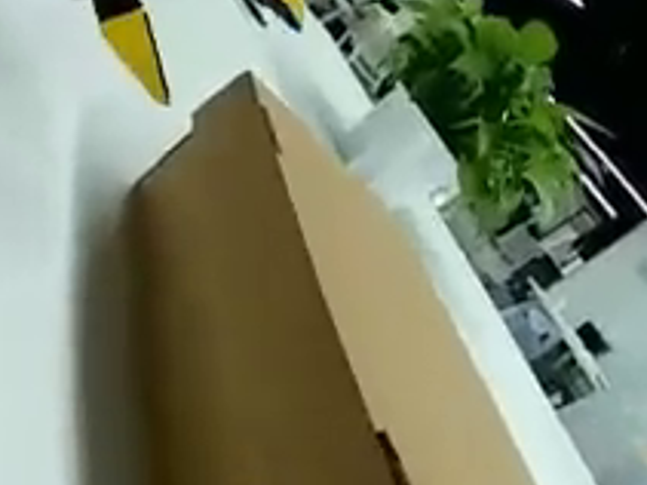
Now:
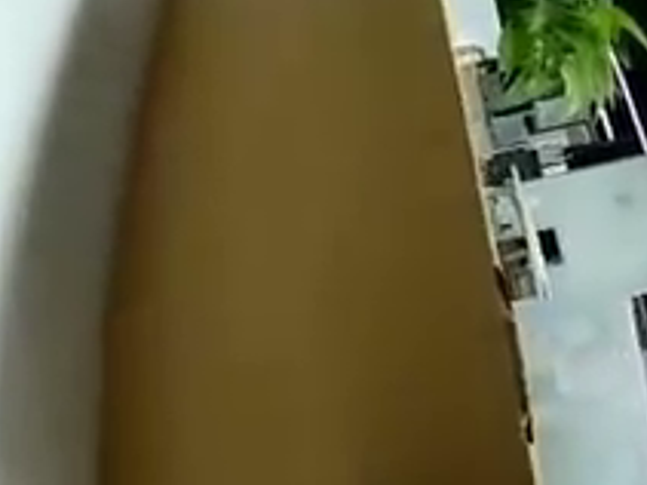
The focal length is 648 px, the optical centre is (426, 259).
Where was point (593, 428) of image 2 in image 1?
out of view
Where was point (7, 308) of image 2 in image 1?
out of view
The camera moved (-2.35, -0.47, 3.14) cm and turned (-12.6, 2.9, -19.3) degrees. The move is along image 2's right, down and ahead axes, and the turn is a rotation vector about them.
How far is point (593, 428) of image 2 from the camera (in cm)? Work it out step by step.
Same point in image 1: out of view, so can't triangulate
Estimated depth ~ 117.4 cm
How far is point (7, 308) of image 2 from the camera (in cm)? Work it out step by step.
Same point in image 1: out of view, so can't triangulate
Estimated depth ~ 13.5 cm
